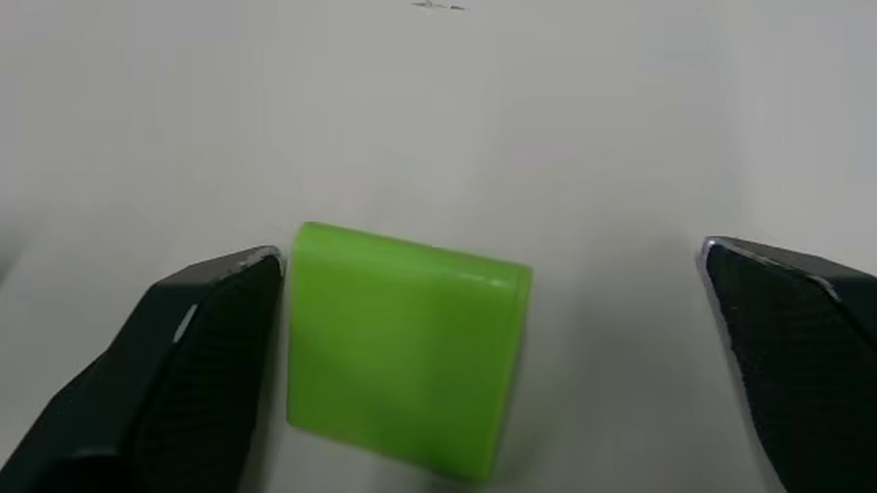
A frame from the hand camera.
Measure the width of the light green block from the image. Approx. 3.0 cm
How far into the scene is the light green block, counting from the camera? Approx. 7.9 cm
